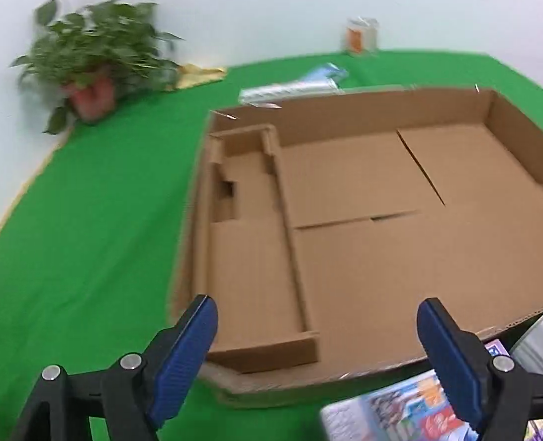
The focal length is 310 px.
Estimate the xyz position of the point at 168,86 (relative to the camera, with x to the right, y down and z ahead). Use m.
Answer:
(-0.305, -0.374, 0.780)

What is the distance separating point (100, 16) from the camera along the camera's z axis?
57.0 centimetres

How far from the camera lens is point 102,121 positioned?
739 millimetres

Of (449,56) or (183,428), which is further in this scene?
(449,56)

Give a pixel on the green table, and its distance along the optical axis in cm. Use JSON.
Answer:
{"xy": [79, 229], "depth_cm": 41.6}

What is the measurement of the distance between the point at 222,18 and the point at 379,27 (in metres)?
0.470

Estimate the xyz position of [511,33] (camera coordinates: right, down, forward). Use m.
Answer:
(0.827, -0.680, 0.678)

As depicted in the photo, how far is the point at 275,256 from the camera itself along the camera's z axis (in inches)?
9.86

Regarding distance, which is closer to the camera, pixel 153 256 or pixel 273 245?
pixel 273 245

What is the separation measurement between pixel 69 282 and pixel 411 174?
1.570ft

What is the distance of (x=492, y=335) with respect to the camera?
0.492 feet

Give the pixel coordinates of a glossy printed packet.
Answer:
(414, 433)

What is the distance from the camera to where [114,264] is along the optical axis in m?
0.353

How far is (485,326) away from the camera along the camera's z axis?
213mm

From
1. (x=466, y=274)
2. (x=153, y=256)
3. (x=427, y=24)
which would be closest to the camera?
(x=466, y=274)

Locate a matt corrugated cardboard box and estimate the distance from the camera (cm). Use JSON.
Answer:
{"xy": [414, 220], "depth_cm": 31.2}

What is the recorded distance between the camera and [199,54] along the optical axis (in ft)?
2.659

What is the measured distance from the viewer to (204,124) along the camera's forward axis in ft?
1.888

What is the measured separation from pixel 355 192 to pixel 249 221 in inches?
5.66

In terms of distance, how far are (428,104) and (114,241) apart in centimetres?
49.1
